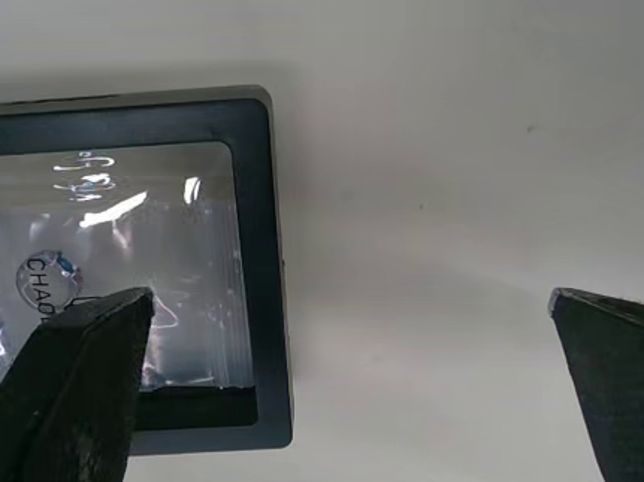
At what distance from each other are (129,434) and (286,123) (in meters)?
0.062

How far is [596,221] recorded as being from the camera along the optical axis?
12.4 centimetres

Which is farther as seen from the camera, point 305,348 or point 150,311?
point 305,348

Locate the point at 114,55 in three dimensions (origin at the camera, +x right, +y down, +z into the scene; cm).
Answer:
(-3.8, -3.4, 10.7)

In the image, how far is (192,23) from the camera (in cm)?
10.6

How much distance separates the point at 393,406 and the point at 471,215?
0.159ft

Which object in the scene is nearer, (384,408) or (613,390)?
(613,390)

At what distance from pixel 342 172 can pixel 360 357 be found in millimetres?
43

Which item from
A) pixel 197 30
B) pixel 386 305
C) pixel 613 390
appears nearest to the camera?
pixel 613 390

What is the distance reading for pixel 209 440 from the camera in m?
0.122

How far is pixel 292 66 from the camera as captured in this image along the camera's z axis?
0.359 ft

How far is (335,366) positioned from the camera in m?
0.134

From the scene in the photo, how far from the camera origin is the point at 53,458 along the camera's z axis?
59 millimetres

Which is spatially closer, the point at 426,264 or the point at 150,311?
the point at 150,311

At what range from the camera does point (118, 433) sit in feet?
0.258

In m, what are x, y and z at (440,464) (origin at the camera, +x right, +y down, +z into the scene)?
(0.028, 0.054, 0.142)

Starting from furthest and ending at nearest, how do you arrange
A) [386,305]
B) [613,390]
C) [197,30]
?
[386,305]
[197,30]
[613,390]

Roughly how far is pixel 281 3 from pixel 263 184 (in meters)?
0.033

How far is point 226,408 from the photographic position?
12.5 cm

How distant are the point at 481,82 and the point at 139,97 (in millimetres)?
64

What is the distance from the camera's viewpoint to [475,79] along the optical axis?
112 millimetres

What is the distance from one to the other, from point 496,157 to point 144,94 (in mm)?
69

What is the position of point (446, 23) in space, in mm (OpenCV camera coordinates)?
(22, -40, 108)
